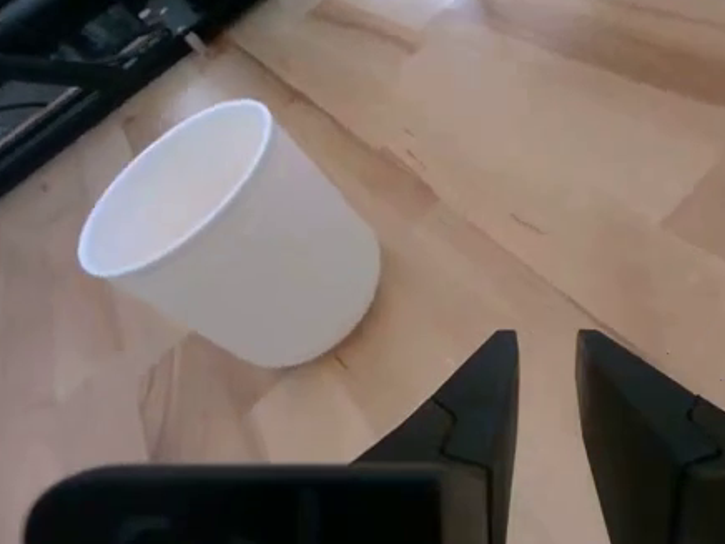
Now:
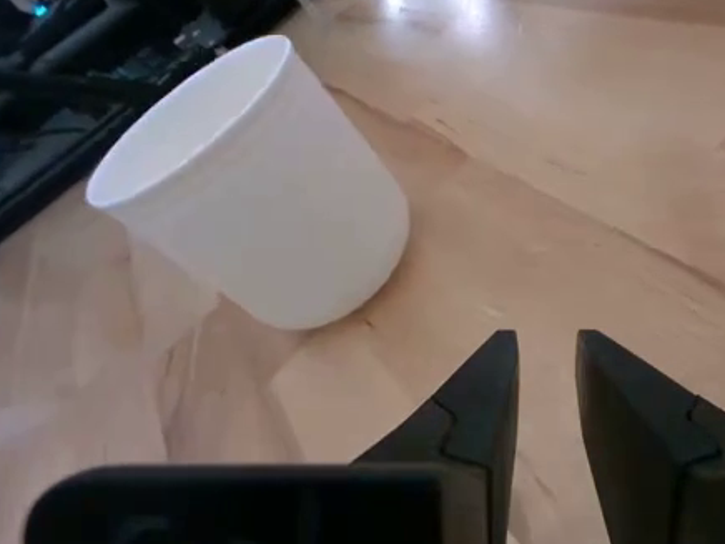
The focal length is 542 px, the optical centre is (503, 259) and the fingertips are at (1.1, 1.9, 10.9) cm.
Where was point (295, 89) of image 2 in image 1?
[276, 161]
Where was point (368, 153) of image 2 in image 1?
[342, 207]
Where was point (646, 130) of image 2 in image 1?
[598, 194]
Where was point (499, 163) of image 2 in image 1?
[465, 211]
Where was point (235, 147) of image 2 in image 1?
[226, 225]
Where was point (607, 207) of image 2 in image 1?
[559, 270]
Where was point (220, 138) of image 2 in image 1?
[212, 221]
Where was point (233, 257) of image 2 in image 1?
[220, 315]
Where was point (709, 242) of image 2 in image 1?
[642, 316]
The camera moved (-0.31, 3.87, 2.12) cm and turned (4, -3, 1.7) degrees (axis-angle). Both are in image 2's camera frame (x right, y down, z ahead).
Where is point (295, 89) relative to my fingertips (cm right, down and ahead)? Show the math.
Same point in image 1: (276, 161)
Lens distortion: small
With the camera's turn undone = (276, 161) rotated by (-4, 3, -1.7) degrees = (308, 207)
Parallax in y = 207 - 89 = 118 px
Pixels from centre = 207 - 259 = -52 px
Depth = (focal length * move down - pixels from centre * move ahead) / parallax = (542 * 3.87 - (-52) * 2.12) / 118 = (2097.54 - (-110.24)) / 118 = 2207.78 / 118 = 18.7 cm
Right of the camera = (x - centre x) * depth / focal length = (295 - 503) * 18.7 / 542 = -7.2 cm
Down from the camera = (y - centre y) * depth / focal length = (89 - 259) * 18.7 / 542 = -5.9 cm
From the fingertips = (right, down, depth) - fingertips = (-7.2, -5.9, 18.7) - (1.1, 1.9, 10.9) = (-8.3, -7.8, 7.8) cm
Between the fingers? no
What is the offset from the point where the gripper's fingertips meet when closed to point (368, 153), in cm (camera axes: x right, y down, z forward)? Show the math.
Same point in image 1: (342, 207)
Lens distortion: small
With the camera's turn undone = (342, 207) rotated by (-4, 3, -1.7) degrees = (372, 250)
Parallax in y = 250 - 153 = 97 px
Pixels from centre = 250 - 259 = -9 px
Depth = (focal length * move down - pixels from centre * move ahead) / parallax = (542 * 3.87 - (-9) * 2.12) / 97 = (2097.54 - (-19.08)) / 97 = 2116.62 / 97 = 21.8 cm
Right of the camera = (x - centre x) * depth / focal length = (368 - 503) * 21.8 / 542 = -5.4 cm
Down from the camera = (y - centre y) * depth / focal length = (153 - 259) * 21.8 / 542 = -4.3 cm
From the fingertips = (right, down, depth) - fingertips = (-5.4, -4.3, 21.8) - (1.1, 1.9, 10.9) = (-6.5, -6.2, 10.9) cm
Between the fingers? no
